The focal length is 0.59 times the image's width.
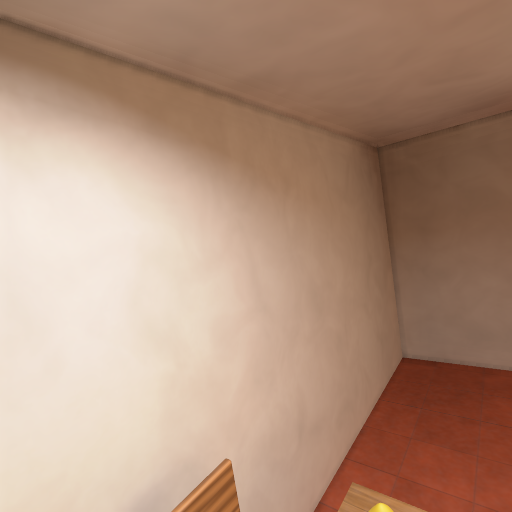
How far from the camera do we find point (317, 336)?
2.286 meters

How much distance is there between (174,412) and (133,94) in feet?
4.286

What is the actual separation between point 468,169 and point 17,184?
3.807m

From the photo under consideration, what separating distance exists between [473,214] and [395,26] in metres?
2.692

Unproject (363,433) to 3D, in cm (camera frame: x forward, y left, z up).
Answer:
(273.4, -94.4, -155.9)

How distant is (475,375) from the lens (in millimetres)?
3337

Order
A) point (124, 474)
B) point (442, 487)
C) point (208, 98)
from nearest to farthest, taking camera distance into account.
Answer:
point (124, 474), point (208, 98), point (442, 487)

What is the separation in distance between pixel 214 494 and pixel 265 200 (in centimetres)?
144.0

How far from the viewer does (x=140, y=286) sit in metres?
1.213

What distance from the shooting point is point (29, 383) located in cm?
91.5

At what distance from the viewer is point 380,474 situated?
2285 millimetres

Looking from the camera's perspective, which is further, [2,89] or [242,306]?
[242,306]

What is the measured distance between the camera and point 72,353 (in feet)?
3.313

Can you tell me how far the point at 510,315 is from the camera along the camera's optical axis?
324.4 centimetres

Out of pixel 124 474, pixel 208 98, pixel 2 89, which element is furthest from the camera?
pixel 208 98

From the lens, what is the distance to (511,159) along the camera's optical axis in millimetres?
3036

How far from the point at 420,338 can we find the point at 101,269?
3862 millimetres

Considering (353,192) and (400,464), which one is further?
(353,192)

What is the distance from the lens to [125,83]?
1.223m

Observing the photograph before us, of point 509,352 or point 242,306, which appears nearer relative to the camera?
point 242,306

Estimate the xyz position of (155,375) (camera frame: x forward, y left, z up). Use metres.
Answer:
(1.237, 0.399, -0.475)

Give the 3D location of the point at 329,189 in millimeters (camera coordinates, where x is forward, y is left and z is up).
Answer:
(2624, -619, 560)

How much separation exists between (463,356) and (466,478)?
5.729 feet
